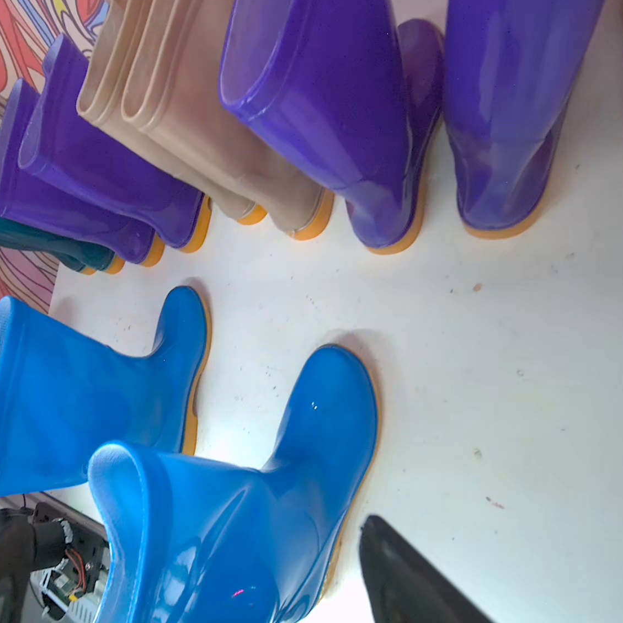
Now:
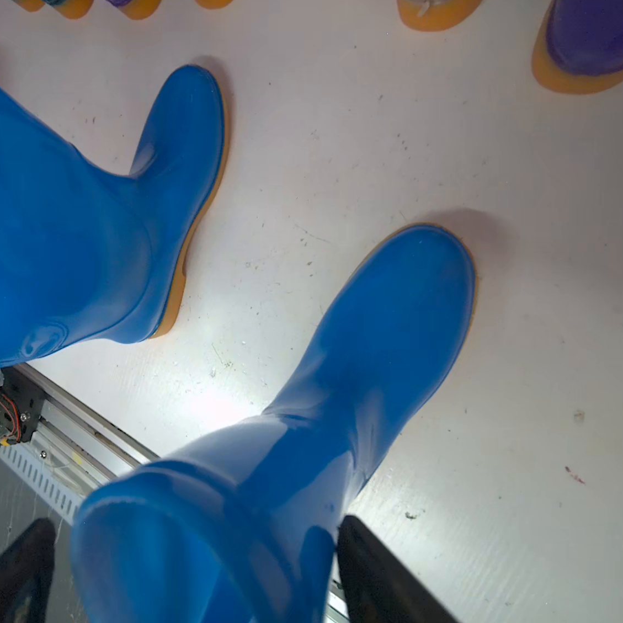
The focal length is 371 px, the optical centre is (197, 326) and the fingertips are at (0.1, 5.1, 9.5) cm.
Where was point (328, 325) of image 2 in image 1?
[283, 420]
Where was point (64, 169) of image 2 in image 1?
[103, 359]
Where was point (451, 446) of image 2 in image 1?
[404, 502]
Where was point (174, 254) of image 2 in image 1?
[183, 399]
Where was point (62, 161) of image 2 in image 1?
[102, 356]
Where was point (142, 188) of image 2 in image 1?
[154, 362]
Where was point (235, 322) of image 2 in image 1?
[236, 441]
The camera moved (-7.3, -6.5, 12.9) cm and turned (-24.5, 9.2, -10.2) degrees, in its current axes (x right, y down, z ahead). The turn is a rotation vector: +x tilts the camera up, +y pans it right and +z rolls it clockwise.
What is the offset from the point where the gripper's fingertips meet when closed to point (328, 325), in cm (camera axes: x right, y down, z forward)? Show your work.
Same point in image 1: (283, 420)
Lens distortion: small
Without the rotation = (283, 420) rotated by (24.5, -9.2, 10.2) degrees = (217, 267)
Disparity in x = 217 - 328 = -111 px
Pixels from centre = 217 - 197 = 20 px
Depth = (focal length * move right - pixels from centre * move ahead) / disparity = (371 * (-7.3) - 20 * 12.9) / (-111) = (-2708.3 - 258) / (-111) = -2966.3 / (-111) = 26.7 cm
Right of the camera = (x - centre x) * depth / focal length = (328 - 197) * 26.7 / 371 = 9.4 cm
Down from the camera = (y - centre y) * depth / focal length = (325 - 326) * 26.7 / 371 = -0.1 cm
From the fingertips = (right, down, depth) - fingertips = (9.4, -0.1, 26.7) - (0.1, 5.1, 9.5) = (9.3, -5.2, 17.2) cm
If I closed now, would that point be between the fingertips? no
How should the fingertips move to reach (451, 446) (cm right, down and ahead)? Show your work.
Same point in image 1: (404, 502)
Lens distortion: small
Without the rotation = (404, 502) rotated by (24.5, -9.2, 10.2) degrees = (299, 350)
Disparity in x = 299 - 451 = -152 px
Pixels from centre = 299 - 197 = 102 px
Depth = (focal length * move right - pixels from centre * move ahead) / disparity = (371 * (-7.3) - 102 * 12.9) / (-152) = (-2708.3 - 1315.8) / (-152) = -4024.1 / (-152) = 26.5 cm
Right of the camera ~ 18.2 cm
Down from the camera ~ 8.0 cm
From the fingertips = (right, down, depth) - fingertips = (18.2, 8.0, 26.5) - (0.1, 5.1, 9.5) = (18.1, 2.9, 17.0) cm
If I closed now, would that point be between the fingertips? no
